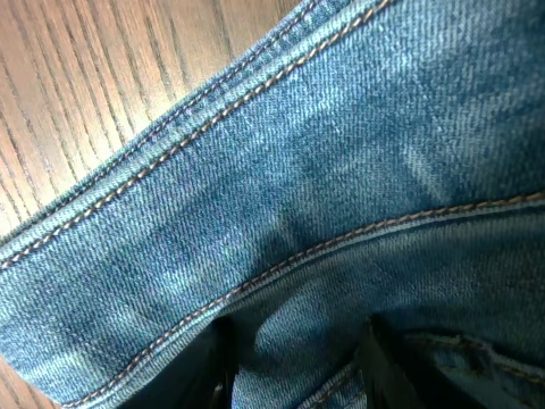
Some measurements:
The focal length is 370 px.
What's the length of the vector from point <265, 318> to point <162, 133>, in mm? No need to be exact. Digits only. 54
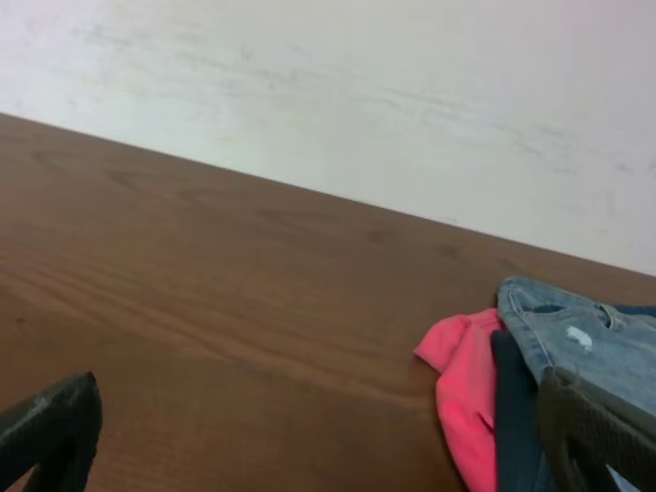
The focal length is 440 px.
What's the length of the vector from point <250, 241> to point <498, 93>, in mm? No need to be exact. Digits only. 346
